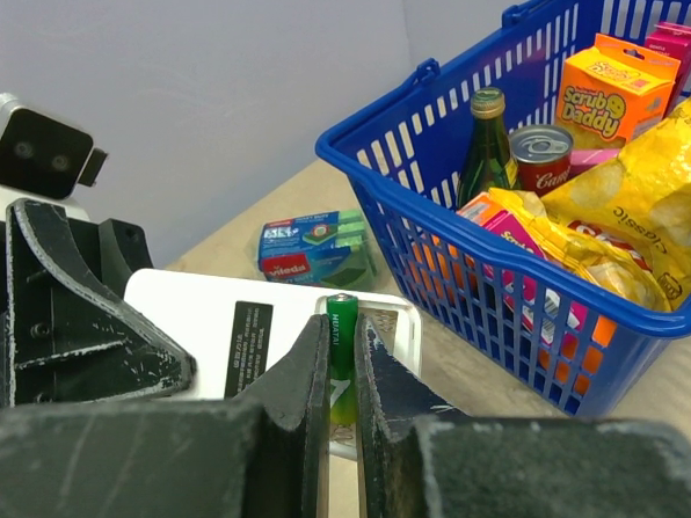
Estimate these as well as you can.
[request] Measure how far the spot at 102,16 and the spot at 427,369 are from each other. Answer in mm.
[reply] 513 mm
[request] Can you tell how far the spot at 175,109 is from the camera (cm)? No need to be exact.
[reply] 60 cm
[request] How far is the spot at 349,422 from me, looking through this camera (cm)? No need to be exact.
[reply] 14 cm
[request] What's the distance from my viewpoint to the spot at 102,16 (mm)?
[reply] 504 mm
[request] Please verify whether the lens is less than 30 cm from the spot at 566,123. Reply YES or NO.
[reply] NO
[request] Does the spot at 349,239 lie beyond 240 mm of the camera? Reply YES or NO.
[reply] YES
